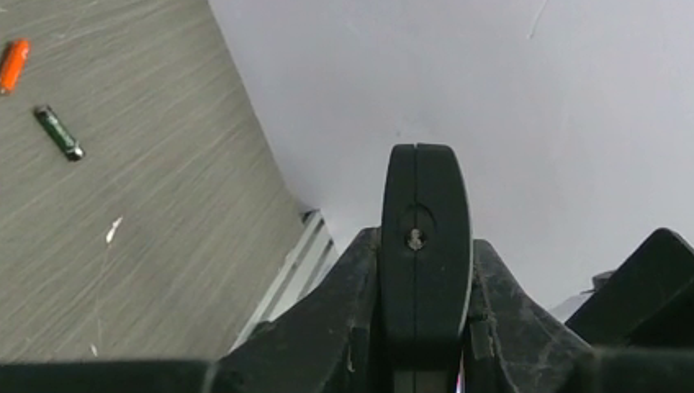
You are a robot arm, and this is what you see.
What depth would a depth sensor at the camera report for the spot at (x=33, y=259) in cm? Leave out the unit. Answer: 47.0
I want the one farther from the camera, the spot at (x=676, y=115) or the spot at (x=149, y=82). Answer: spot at (x=676, y=115)
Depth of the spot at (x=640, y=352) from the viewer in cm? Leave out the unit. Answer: 3.4
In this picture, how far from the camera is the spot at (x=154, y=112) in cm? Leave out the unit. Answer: 62.4
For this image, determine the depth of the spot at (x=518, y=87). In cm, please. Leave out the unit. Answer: 74.8
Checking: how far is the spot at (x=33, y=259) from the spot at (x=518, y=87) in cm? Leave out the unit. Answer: 49.6
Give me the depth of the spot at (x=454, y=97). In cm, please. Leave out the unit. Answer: 76.7
